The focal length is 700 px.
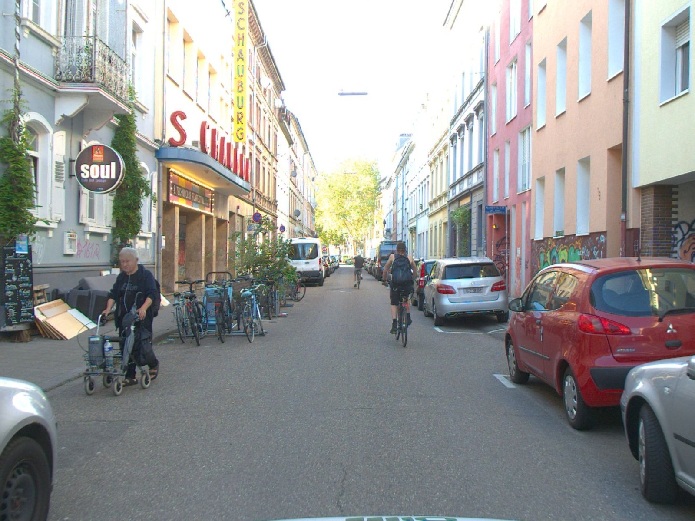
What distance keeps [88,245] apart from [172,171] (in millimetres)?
7159

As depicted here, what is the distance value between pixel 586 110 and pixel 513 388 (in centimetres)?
1080

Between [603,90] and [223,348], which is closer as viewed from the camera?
[223,348]

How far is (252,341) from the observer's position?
12922 mm

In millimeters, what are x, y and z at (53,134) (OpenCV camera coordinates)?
(-5784, -2357, 13935)

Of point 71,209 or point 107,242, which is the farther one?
point 107,242

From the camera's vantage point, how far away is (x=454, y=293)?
16.3 m

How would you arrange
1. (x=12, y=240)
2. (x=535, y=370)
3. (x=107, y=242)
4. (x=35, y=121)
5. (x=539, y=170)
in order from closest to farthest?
(x=535, y=370), (x=12, y=240), (x=35, y=121), (x=107, y=242), (x=539, y=170)

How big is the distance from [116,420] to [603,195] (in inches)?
495

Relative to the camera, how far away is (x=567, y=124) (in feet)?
61.4

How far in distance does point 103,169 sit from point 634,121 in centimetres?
1106

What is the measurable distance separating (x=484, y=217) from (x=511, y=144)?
5521mm

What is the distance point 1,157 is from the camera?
1196 centimetres

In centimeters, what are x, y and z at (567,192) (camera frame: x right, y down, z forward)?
(590, -172, 1860)

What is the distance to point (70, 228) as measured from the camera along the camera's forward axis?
1489 centimetres

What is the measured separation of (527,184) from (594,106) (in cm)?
733

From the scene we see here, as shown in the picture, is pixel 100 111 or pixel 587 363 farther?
pixel 100 111

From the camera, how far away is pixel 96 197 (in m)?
16.8

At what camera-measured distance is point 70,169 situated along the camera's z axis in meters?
14.8

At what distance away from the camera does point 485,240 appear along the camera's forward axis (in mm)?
30314

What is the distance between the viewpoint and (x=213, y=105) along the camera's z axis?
97.8ft

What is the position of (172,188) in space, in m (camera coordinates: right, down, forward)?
(-5.65, -2.22, 22.78)

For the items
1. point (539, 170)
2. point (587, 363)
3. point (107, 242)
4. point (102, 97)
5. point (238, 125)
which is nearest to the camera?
point (587, 363)
